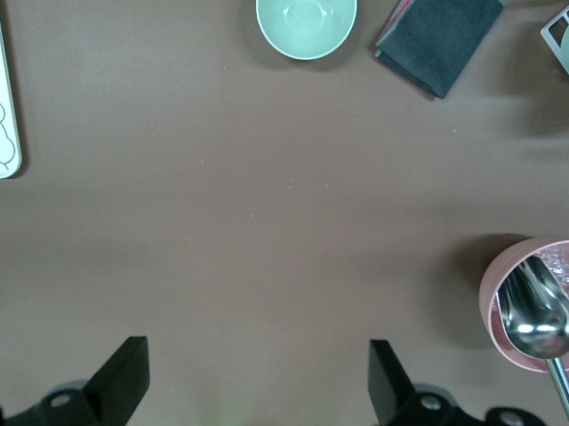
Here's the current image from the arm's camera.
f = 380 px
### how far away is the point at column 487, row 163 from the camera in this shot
About 53.6 centimetres

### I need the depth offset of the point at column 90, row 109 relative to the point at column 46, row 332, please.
About -9.1 centimetres

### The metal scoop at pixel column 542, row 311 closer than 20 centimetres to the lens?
No

